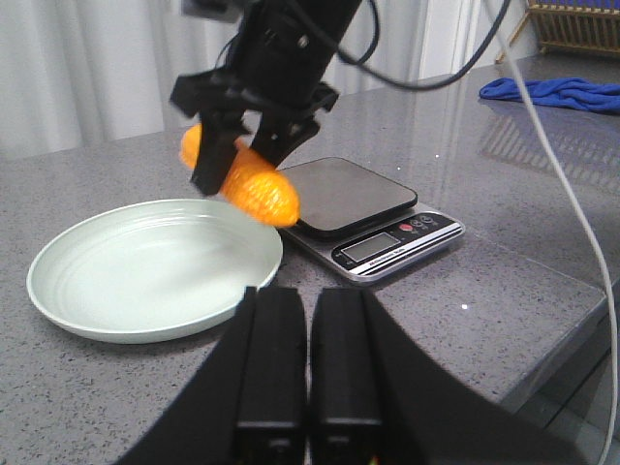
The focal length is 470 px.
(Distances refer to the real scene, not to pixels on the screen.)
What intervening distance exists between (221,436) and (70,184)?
1.952ft

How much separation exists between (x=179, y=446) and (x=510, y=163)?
2.180 ft

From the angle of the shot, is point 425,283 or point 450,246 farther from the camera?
point 450,246

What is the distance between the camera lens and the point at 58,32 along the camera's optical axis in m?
0.631

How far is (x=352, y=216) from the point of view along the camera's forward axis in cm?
44.0

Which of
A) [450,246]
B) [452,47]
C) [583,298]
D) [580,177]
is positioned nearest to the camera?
[583,298]

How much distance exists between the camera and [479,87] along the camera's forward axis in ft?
3.457

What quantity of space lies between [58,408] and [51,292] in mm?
110

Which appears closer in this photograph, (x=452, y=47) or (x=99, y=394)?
(x=99, y=394)

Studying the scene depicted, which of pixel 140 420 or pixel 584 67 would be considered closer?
pixel 140 420

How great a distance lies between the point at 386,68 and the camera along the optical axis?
1.017 m

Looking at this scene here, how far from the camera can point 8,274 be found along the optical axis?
41.5cm

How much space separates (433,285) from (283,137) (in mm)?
176

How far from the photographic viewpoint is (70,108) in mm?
672

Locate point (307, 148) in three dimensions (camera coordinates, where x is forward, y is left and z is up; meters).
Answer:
(0.708, 0.005, 0.093)

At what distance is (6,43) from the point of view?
600mm

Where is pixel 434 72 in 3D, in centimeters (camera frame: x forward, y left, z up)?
(112.1, -29.0, 32.6)

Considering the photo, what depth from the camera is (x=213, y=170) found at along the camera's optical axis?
33.6 cm

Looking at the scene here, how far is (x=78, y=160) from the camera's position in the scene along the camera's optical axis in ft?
2.163

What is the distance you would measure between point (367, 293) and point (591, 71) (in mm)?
1347

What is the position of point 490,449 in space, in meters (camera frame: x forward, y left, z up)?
(0.060, -0.023, -0.030)

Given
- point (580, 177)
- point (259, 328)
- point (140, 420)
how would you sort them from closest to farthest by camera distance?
point (259, 328)
point (140, 420)
point (580, 177)

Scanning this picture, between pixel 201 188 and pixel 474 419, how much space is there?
29.9cm
